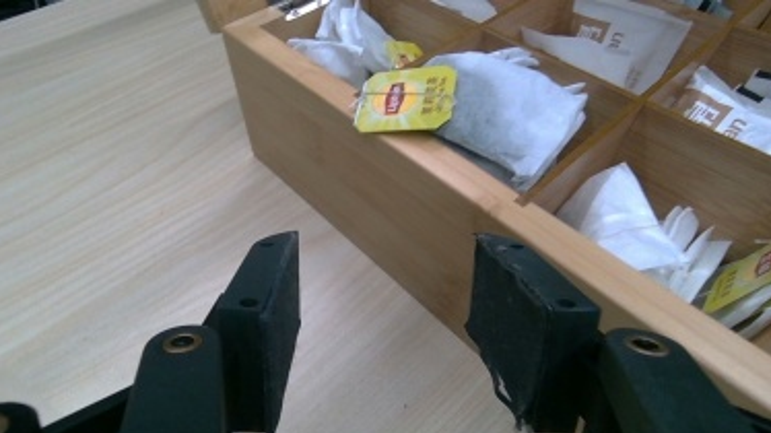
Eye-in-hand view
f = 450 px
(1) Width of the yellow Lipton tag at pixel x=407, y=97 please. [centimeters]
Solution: approximately 3.3 cm
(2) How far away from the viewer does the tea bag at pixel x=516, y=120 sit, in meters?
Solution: approximately 0.141 m
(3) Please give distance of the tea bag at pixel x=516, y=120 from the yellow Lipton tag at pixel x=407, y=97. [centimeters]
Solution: approximately 3.6 cm
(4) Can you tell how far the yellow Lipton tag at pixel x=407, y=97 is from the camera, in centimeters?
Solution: approximately 15.1 cm
